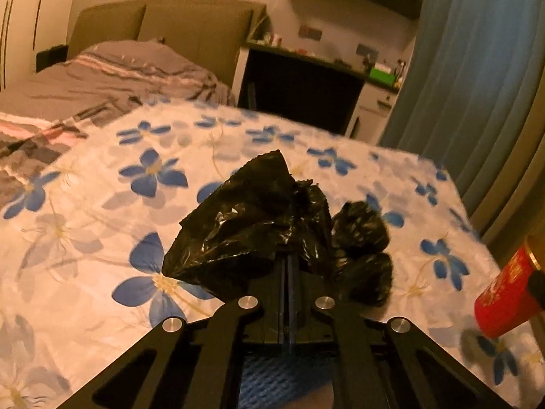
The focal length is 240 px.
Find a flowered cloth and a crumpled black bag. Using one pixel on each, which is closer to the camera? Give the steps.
Flowered cloth: at (91, 245), depth ≈ 17.2 cm
Crumpled black bag: at (246, 229), depth ≈ 11.5 cm
Depths: 11.5 < 17.2
Answer: crumpled black bag
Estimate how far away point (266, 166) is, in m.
0.129
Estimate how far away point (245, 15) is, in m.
1.277
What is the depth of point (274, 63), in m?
1.391
